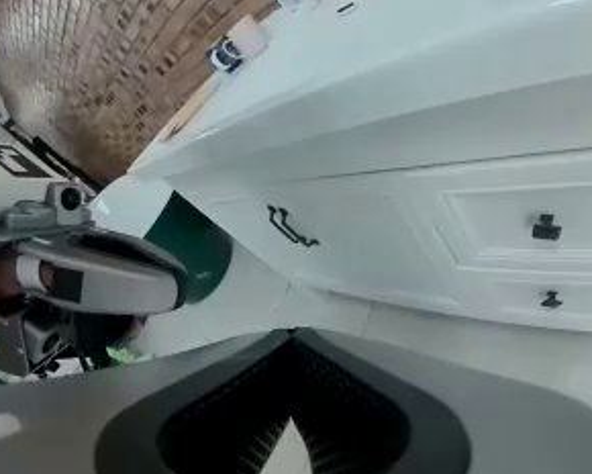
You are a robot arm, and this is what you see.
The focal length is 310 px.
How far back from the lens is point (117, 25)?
around 1.030 m
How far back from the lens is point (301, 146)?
around 0.383 m
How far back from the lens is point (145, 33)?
around 1.013 m
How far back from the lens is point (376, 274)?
around 0.657 m
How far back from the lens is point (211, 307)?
around 1.574 m
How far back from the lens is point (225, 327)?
around 1.414 m
